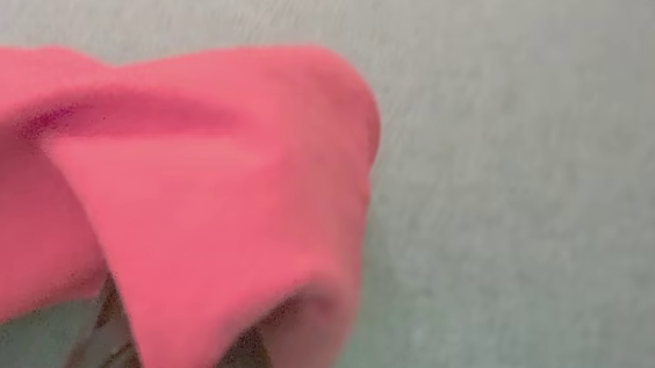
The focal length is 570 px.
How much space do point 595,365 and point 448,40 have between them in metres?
0.135

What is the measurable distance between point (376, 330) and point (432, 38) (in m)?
0.132

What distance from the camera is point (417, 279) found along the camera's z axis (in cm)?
18.7

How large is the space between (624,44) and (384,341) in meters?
0.162

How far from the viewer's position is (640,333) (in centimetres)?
18.4

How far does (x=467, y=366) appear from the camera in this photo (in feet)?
0.568

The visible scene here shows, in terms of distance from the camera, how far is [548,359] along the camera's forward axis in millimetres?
177

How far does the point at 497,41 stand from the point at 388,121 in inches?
2.54

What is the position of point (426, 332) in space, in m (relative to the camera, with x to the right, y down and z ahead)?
(0.027, 0.043, 0.178)

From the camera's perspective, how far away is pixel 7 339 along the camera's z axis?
0.536ft

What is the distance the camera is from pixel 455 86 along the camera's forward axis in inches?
9.33

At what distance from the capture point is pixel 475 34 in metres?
0.258

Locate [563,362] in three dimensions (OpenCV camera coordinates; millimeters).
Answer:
(62, 49, 177)

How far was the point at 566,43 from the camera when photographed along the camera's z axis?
0.846 feet

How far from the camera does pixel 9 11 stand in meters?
0.258

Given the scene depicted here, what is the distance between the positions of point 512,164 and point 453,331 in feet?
0.216

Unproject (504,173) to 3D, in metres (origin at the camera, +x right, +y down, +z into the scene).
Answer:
(0.056, -0.003, 0.213)

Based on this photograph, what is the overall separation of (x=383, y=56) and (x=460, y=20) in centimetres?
4.0
